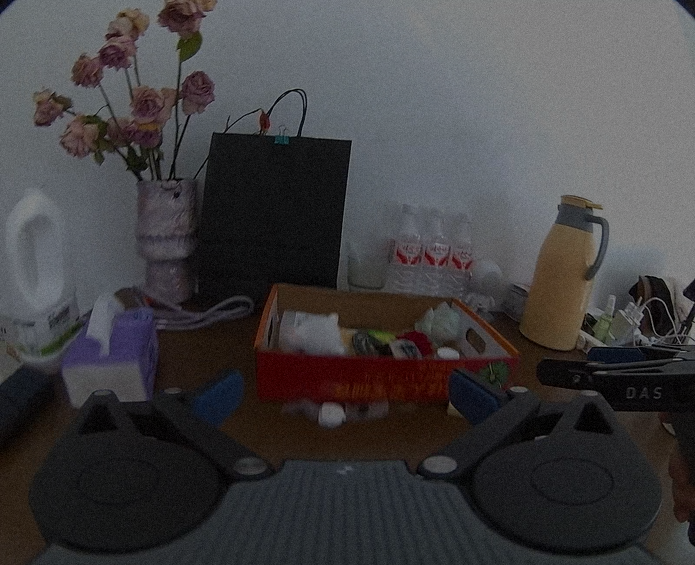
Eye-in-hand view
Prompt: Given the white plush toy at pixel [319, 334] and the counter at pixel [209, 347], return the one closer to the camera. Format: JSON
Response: {"estimate": "white plush toy"}

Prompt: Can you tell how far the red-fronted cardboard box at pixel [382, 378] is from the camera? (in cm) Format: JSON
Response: {"estimate_cm": 34.9}

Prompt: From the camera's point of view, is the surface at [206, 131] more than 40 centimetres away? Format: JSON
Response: {"estimate": true}

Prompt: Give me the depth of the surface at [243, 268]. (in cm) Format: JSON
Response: {"estimate_cm": 55.0}

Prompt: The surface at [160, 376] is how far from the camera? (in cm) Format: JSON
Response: {"estimate_cm": 35.1}

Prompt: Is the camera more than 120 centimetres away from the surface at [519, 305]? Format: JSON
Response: {"estimate": false}

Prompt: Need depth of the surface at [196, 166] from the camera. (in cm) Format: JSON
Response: {"estimate_cm": 57.7}

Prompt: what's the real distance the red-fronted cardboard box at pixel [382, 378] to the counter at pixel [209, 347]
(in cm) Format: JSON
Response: {"estimate_cm": 25.7}

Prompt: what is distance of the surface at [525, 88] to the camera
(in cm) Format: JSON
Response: {"estimate_cm": 59.5}

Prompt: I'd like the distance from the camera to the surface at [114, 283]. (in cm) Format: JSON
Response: {"estimate_cm": 62.2}

